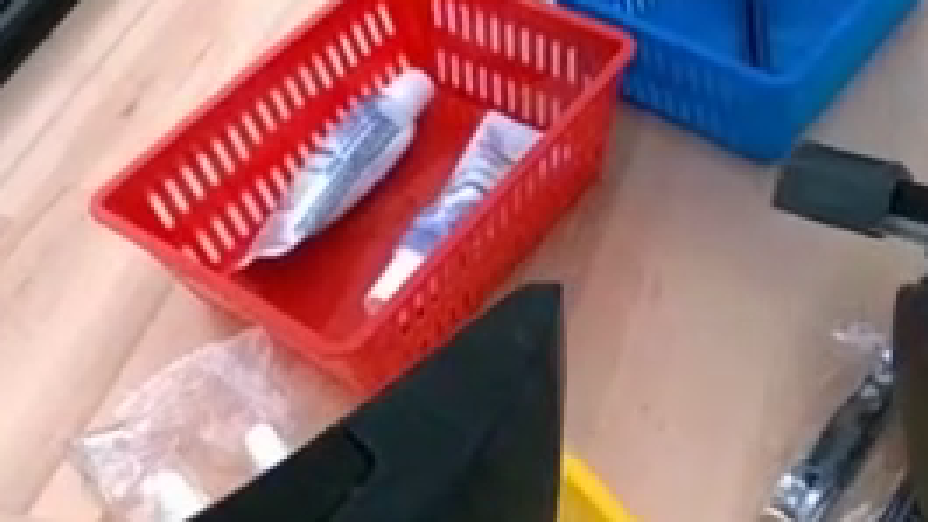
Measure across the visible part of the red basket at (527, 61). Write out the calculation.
Physical size: about 15.2 cm
Edge pixels: (221, 306), (575, 14)
Size in the image = sqrt((575 - 221)^2 + (306 - 14)^2) = 459 px
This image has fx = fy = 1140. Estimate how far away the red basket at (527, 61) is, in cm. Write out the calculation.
Distance from the camera = focal length * physical size / size in the image = 1140 * 15.2 / 459 = 37.8 cm
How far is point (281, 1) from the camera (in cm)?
50.2
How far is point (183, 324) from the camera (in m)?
0.382
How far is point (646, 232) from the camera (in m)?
0.396
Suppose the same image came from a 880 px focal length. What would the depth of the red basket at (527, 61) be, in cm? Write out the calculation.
Distance from the camera = focal length * physical size / size in the image = 880 * 15.2 / 459 = 29.1 cm
